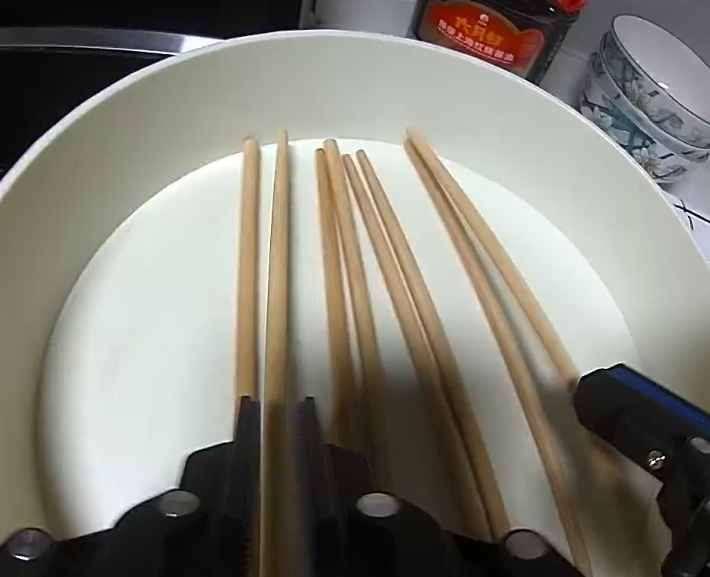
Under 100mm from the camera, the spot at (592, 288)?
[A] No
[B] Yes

A

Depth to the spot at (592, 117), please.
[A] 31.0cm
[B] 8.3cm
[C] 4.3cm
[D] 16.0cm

A

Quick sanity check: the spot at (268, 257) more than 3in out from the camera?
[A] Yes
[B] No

A

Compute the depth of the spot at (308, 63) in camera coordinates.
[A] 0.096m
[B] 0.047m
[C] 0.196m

C

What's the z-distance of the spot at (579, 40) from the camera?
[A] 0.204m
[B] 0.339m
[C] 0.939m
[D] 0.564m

B

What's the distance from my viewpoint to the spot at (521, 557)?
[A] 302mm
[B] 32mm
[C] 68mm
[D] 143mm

C

